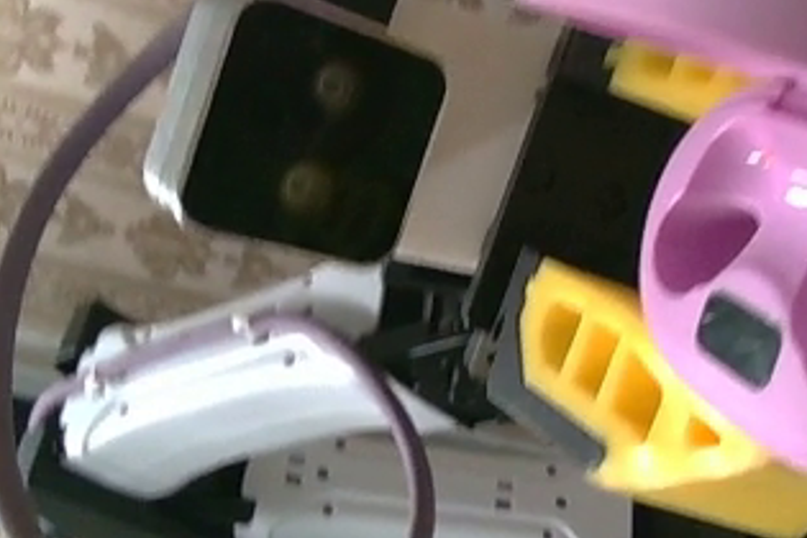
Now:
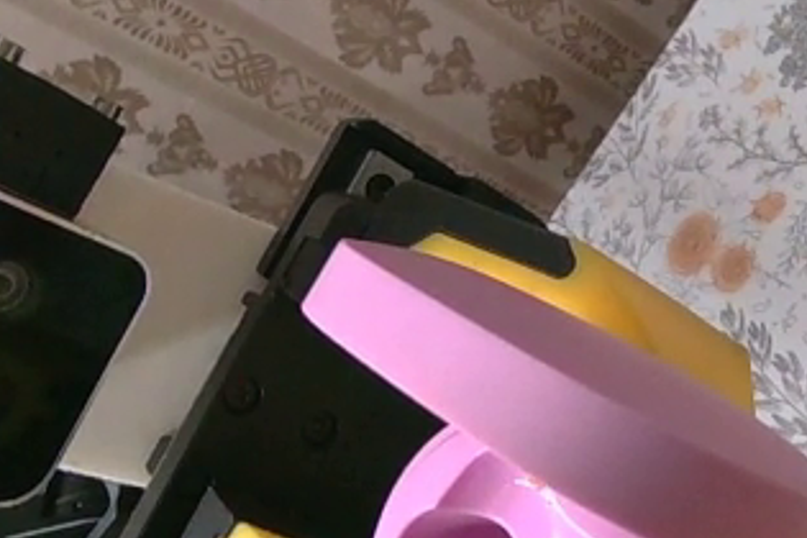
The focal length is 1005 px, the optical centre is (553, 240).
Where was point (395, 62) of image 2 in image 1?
out of view
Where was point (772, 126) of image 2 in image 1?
out of view
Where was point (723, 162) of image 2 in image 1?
out of view
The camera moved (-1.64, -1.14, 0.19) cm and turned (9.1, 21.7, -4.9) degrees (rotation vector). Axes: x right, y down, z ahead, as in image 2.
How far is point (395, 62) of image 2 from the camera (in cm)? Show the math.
In image 1: out of view, so can't triangulate
Depth ≈ 70.5 cm
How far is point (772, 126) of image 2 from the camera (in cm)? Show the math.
In image 1: out of view, so can't triangulate
Depth ≈ 57.6 cm
